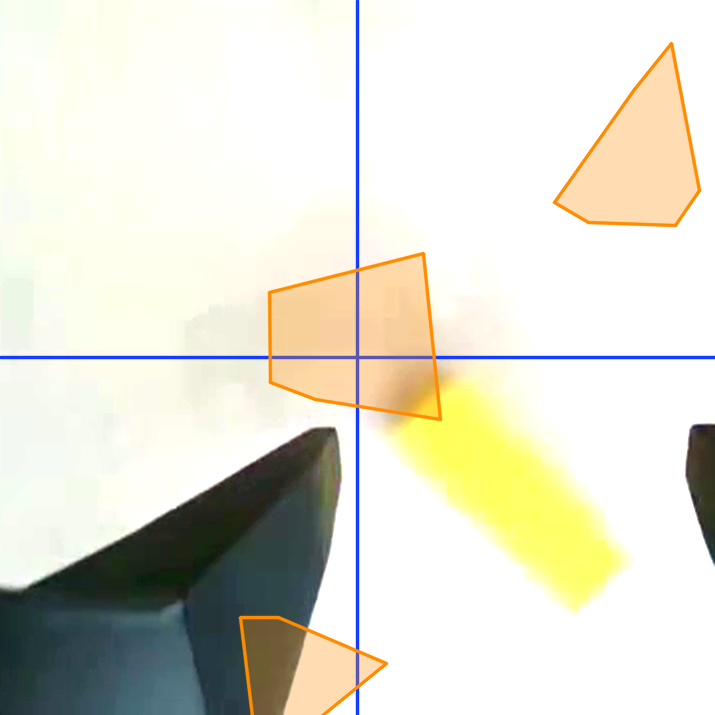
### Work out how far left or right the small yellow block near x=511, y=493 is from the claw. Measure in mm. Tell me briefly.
Around 7 mm right.

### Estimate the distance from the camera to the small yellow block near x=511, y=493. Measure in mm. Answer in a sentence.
Its depth is about 175 mm.

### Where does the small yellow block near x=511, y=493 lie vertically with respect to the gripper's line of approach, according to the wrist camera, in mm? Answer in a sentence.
Moving 40 mm down aligns it.

